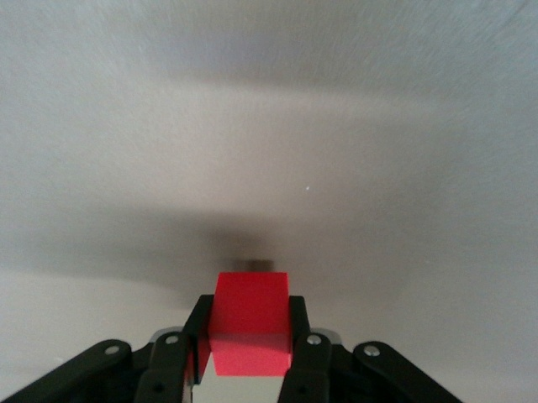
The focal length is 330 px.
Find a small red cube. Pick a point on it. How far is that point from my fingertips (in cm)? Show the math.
Where the fingertips would meet: at (251, 328), depth ≈ 16.4 cm
Small red cube: at (250, 321), depth ≈ 13.1 cm
Forward = object depth − fingertip depth = 13.1 − 16.4 = -3.3 cm
Right of the fingertips ≈ 0.2 cm
Down from the fingertips ≈ -1.5 cm
Total distance = √(forward² + right² + down²) = √((-3.3)² + 0.2² + (-1.5)²) = 3.6 cm
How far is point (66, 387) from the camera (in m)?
0.09
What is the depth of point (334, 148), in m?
0.13
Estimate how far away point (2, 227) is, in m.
0.15
